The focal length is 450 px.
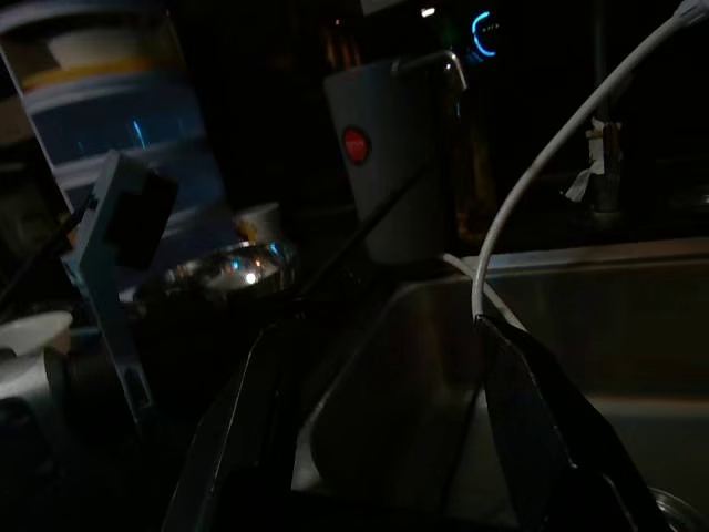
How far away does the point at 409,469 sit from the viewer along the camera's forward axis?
496mm

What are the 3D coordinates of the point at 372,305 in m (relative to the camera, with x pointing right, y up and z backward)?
(0.022, -0.055, -0.524)

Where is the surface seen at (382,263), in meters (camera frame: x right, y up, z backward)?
(0.038, -0.007, -0.593)

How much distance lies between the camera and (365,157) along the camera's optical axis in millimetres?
534

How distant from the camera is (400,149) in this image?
52.3 centimetres

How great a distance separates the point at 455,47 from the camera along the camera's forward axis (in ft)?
1.769

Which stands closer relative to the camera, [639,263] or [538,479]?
[538,479]

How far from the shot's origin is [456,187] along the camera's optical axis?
1.864 ft

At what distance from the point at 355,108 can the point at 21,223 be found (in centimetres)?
71.8

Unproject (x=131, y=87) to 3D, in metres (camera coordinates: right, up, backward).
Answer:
(-0.311, 0.238, -0.624)

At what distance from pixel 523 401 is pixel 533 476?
1.3 centimetres

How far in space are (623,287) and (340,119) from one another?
1.220 feet

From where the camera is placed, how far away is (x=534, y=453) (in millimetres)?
79

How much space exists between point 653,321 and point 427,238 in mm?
265

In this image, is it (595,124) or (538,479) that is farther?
(595,124)

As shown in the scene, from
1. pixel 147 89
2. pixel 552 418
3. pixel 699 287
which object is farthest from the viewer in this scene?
pixel 147 89

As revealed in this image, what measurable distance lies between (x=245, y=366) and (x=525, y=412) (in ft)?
0.175

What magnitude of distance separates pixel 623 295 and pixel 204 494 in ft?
1.757

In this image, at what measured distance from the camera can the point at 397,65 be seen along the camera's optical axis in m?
0.486

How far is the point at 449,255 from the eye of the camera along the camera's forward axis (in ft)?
1.873

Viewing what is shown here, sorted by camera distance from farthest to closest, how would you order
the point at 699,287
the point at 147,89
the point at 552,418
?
the point at 147,89 → the point at 699,287 → the point at 552,418

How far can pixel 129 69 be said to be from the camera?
2.034ft

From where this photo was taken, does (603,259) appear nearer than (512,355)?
No
